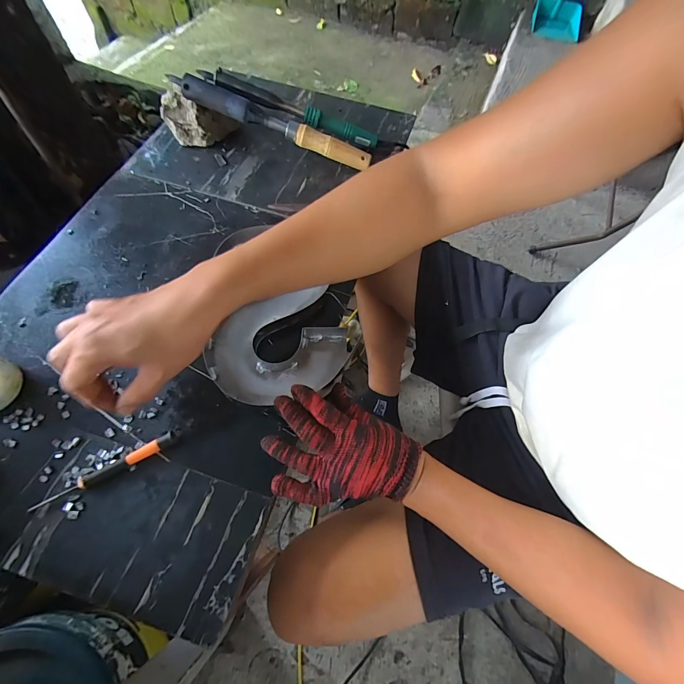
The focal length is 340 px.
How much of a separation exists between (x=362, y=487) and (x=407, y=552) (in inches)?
3.77

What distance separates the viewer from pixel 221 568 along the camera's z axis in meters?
0.324

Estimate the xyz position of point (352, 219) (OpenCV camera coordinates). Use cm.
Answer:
(1.0, -10.8, 30.5)

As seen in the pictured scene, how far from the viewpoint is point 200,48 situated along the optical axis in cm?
210.7

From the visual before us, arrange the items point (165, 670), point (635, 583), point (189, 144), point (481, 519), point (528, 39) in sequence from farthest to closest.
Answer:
point (528, 39) → point (189, 144) → point (165, 670) → point (481, 519) → point (635, 583)

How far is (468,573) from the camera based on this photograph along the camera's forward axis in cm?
37.8

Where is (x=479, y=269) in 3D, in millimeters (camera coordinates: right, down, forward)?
(229, -122, 571)

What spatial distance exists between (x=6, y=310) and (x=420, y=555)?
57.1 cm

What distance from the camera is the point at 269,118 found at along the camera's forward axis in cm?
52.2

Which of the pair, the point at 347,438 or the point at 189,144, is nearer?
the point at 347,438

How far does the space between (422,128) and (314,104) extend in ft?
4.719

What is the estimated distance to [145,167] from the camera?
54.3 centimetres

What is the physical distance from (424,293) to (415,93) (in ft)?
7.014

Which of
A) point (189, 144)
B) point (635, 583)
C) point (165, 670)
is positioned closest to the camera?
point (635, 583)

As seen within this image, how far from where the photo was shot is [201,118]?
0.532 meters

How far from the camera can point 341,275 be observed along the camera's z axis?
1.132 feet

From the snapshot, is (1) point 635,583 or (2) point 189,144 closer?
(1) point 635,583

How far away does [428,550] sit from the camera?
0.383 meters

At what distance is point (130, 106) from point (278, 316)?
55.01 inches

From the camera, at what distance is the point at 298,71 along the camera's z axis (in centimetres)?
207.4

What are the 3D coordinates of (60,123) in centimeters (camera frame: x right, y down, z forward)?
(-79.9, -62.1, 97.3)

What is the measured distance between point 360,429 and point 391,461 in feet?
0.161

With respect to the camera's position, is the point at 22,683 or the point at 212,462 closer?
the point at 212,462
